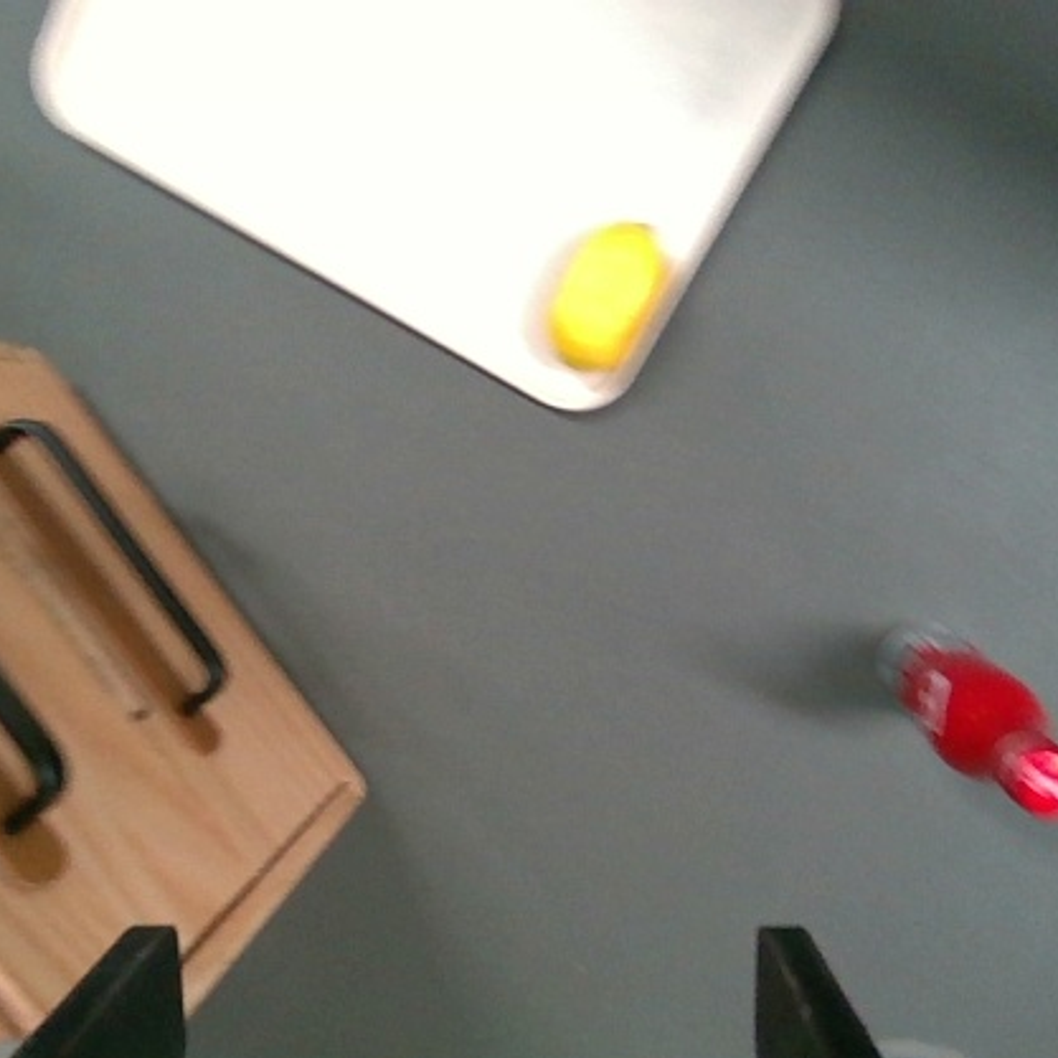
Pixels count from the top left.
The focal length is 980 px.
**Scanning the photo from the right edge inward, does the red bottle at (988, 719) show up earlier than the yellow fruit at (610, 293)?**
yes

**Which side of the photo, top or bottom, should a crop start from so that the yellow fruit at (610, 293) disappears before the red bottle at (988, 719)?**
top

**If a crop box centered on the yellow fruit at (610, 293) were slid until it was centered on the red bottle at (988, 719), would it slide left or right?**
right

